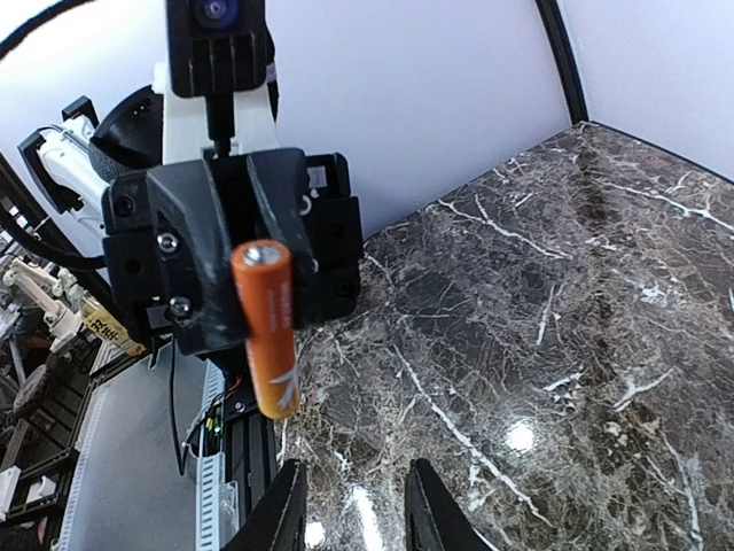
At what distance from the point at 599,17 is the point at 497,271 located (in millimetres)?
484

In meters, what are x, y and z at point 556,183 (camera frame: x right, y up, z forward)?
(0.314, 0.146, 0.550)

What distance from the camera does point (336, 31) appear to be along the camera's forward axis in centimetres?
54.7

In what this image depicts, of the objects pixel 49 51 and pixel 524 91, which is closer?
pixel 49 51

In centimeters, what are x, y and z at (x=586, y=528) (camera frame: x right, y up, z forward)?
(17.9, -19.6, 22.6)

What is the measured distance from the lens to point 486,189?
626 mm

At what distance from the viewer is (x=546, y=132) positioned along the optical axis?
0.70 metres

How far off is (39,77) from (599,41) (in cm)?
95.3

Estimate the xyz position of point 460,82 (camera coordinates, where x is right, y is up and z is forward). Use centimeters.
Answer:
(18.6, 34.6, 62.7)

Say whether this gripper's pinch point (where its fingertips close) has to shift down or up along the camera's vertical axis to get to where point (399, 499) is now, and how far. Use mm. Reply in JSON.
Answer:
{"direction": "down", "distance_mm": 155}

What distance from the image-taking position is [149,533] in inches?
15.83

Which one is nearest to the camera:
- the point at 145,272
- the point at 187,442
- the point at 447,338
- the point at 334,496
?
the point at 145,272

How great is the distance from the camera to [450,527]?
62 mm

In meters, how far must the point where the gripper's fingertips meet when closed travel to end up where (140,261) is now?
0.10

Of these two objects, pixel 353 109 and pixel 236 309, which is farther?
pixel 353 109

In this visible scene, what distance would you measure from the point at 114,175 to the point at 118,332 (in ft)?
2.22

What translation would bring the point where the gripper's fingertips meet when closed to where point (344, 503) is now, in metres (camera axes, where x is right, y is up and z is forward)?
(-0.012, -0.172, 0.251)

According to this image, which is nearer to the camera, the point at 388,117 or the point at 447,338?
the point at 447,338

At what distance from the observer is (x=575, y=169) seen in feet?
1.81

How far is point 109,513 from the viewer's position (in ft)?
1.49

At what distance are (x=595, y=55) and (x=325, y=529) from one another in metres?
0.82

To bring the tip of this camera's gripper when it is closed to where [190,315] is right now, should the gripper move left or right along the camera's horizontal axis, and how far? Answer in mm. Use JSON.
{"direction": "left", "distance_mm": 55}

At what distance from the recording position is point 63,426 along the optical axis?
67.80 inches

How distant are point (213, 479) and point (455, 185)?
632 mm

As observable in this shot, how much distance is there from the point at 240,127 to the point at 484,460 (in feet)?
1.07

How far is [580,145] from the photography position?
590mm

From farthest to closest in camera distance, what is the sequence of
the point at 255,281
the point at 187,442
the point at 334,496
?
1. the point at 187,442
2. the point at 334,496
3. the point at 255,281
